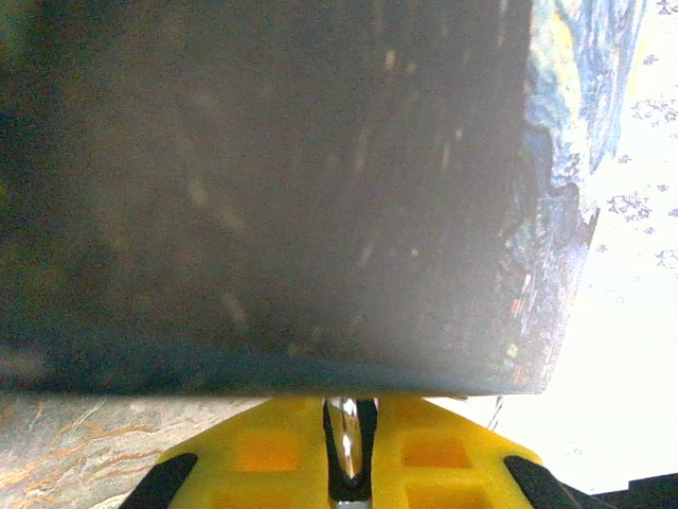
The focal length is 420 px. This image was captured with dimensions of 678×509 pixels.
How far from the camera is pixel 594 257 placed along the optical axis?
552 millimetres

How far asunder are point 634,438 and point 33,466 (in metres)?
0.68

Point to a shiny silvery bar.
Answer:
[346,440]

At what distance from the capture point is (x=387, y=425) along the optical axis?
0.07 m

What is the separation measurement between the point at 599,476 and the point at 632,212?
37.3 centimetres

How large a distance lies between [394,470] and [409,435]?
0.01 metres

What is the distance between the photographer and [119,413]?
0.327 feet

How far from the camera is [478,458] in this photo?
0.06m

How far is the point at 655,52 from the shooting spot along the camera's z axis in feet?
1.61

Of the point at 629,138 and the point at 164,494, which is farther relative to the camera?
the point at 629,138

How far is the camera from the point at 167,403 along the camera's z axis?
0.11 metres

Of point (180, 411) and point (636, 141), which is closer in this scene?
point (180, 411)

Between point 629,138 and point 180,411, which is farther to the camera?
point 629,138

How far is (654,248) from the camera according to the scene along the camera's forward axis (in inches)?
20.27

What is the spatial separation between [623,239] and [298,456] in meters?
0.59

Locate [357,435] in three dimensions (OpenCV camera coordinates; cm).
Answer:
(0.2, 3.1, 7.3)

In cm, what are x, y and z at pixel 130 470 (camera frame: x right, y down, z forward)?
(-5.5, 5.5, 10.6)

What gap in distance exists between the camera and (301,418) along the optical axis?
74 mm
